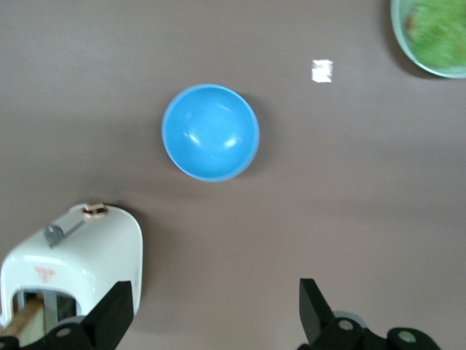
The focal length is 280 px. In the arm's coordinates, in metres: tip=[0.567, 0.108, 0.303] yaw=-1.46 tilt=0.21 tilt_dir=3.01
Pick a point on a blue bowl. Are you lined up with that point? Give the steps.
Blue bowl: pixel (209, 124)
Where the gripper would land: (236, 171)
Error right in the image ≈ -0.042 m
Error up in the image ≈ 0.062 m
Image right, in the arm's axes = (cos(yaw), sin(yaw)) = (cos(-1.46), sin(-1.46)) = (0.111, -0.994)
Image up, in the arm's axes = (-sin(yaw), cos(yaw)) = (0.994, 0.111)
Move = error right × image right + error up × image up = -0.042 × (0.111, -0.994) + 0.062 × (0.994, 0.111) = (0.057, 0.049) m
New position = tip + move = (0.567, 0.108) + (0.057, 0.049) = (0.624, 0.157) m
Distance to move = √(0.057² + 0.049²) = 0.075 m
Lined up (within 0.02 m)? 0.075 ≥ 0.02, so no
